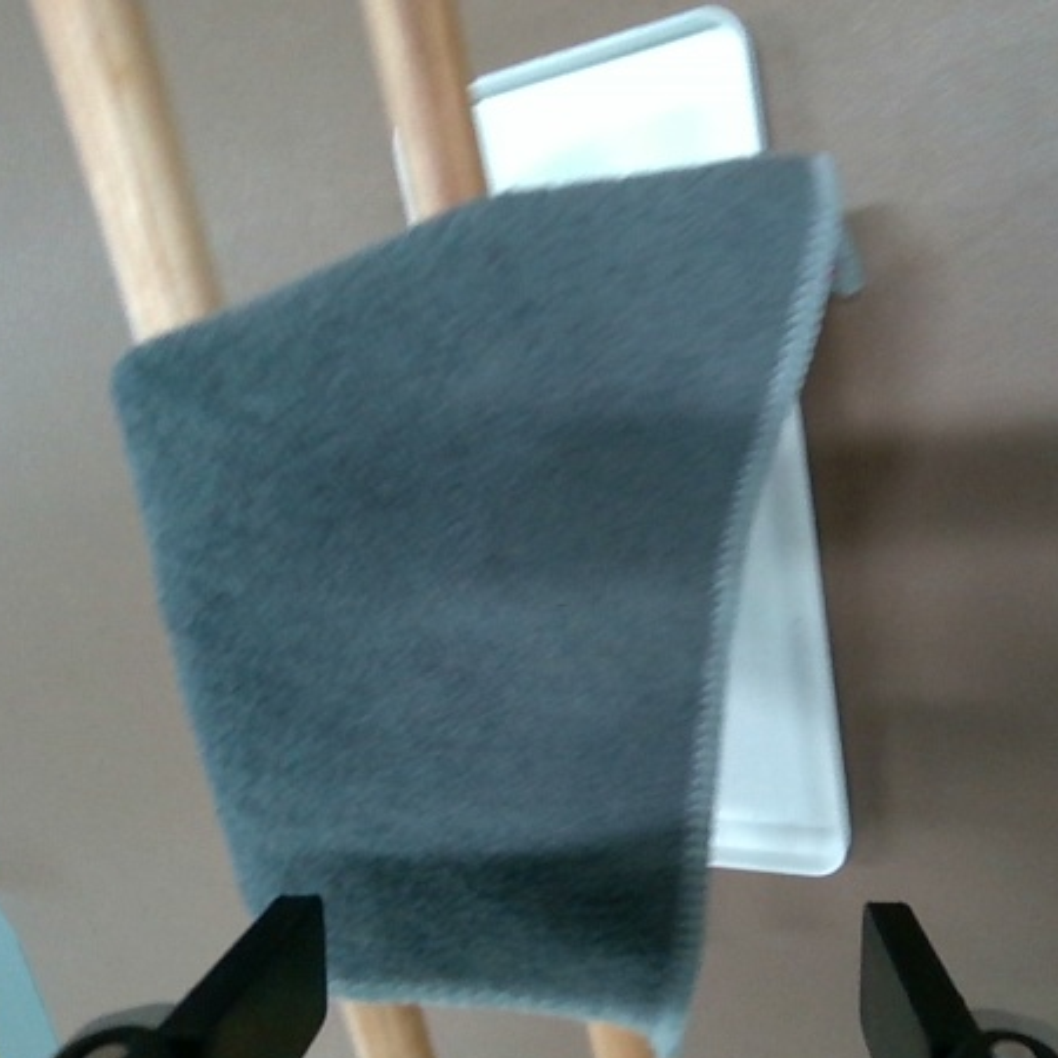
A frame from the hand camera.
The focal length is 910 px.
| the cloth grip opening | 4.0 inches |
| the wooden rods vs the white tray nearer | the wooden rods |
| the cloth camera depth | 6.2 inches |
| the cloth max extent | 5.7 inches |
| dist the cloth seen at (461, 567) to the wooden rods seen at (118, 165) | 3.3 inches |
